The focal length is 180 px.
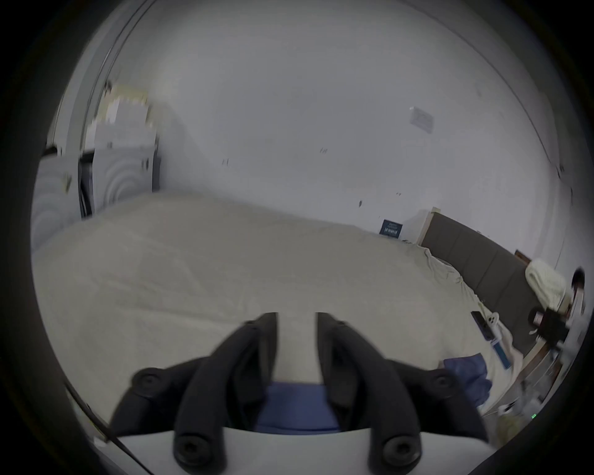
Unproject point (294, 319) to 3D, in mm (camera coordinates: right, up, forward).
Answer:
(-7, -177, 353)

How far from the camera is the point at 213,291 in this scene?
1.185 feet

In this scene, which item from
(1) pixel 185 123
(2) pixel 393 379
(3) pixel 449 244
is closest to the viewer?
(2) pixel 393 379

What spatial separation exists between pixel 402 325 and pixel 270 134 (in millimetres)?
1192

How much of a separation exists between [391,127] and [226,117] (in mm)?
1130

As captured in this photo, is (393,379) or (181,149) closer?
(393,379)

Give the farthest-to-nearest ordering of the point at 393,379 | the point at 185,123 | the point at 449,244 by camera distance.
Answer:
the point at 185,123 > the point at 449,244 > the point at 393,379

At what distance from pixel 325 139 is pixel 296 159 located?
0.225 m

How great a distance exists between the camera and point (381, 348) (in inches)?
12.50

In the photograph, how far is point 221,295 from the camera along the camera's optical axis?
359 millimetres

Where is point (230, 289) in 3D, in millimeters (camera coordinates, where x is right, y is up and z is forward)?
(-159, -122, 381)

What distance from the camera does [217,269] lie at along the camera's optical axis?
0.431 metres

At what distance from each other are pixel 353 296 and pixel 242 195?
99.1 cm

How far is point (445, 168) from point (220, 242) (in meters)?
1.610

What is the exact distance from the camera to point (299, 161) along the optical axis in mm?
1065

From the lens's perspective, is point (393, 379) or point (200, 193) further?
point (200, 193)

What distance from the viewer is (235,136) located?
1.004 m

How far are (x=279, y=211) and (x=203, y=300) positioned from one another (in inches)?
36.42

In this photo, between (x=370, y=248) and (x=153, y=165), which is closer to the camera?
(x=370, y=248)

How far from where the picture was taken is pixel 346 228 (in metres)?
1.080

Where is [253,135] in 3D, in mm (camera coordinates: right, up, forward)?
(-291, 674, 1004)

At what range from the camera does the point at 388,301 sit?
0.476 metres

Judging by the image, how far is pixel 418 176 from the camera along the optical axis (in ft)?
3.449
